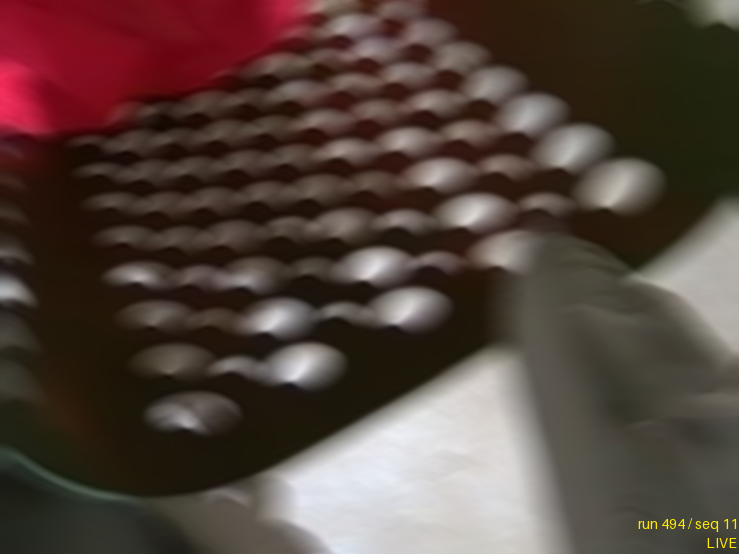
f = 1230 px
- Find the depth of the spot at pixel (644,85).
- 44.9 centimetres, roughly.
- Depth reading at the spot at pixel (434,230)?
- Approximately 46.8 centimetres.
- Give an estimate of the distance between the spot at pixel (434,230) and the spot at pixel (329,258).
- My estimate is 4.0 centimetres.
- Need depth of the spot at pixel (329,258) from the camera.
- Its depth is about 47.4 centimetres.
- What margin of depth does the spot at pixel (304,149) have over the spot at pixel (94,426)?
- I'd say 11.1 centimetres.
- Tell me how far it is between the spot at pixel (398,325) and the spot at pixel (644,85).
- Just about 11.6 centimetres.
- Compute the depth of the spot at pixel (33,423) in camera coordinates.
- Close to 39.0 centimetres.
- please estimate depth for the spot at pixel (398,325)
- It's roughly 43.6 centimetres from the lens.
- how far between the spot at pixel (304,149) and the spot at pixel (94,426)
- About 16.6 centimetres, straight-line.
